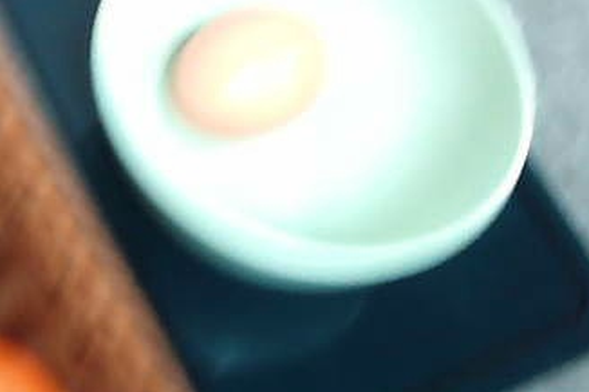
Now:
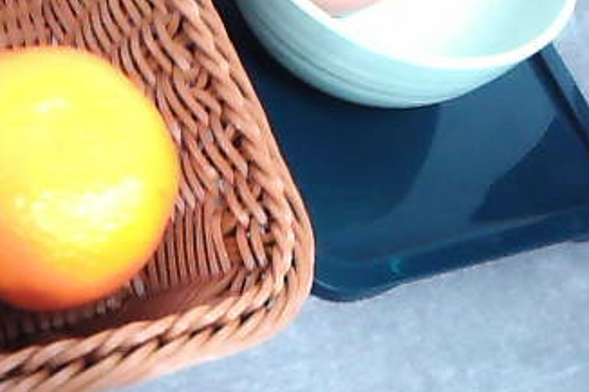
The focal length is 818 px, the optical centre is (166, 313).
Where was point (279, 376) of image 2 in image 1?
out of view
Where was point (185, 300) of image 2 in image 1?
out of view
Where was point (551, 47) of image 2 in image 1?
hidden
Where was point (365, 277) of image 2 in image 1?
out of view
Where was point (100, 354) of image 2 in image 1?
out of view
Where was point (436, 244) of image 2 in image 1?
out of view
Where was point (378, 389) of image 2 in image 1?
out of view
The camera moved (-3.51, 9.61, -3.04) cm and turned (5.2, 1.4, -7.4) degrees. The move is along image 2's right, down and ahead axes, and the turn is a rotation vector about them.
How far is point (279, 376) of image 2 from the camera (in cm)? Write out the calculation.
Match in image 1: out of view, so can't triangulate
Estimated depth ≈ 28.5 cm
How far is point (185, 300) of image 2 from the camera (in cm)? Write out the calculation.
Match in image 1: out of view, so can't triangulate
Estimated depth ≈ 23.2 cm
